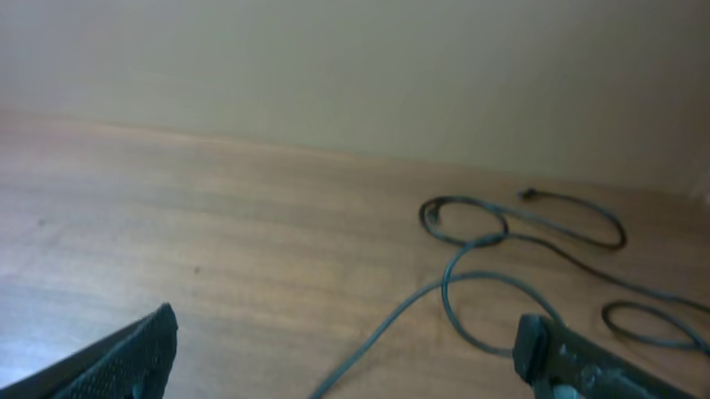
The real-world distance between the spot at (271, 354) and the spot at (412, 218) is approximately 26.8 cm.
The real-world distance between the spot at (650, 180) and the spot at (391, 359) is approximately 59.1 cm.
From the camera, the spot at (389, 34) is more distant than the spot at (391, 359) by 23.3 cm.
